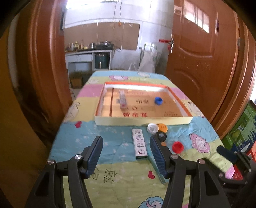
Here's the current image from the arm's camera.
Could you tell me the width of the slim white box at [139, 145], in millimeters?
26 mm.
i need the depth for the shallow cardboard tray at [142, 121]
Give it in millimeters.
256 mm.
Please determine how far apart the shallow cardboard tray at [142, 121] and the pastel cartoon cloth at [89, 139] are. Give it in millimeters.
141 mm.
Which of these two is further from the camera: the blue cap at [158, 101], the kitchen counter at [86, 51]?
The kitchen counter.
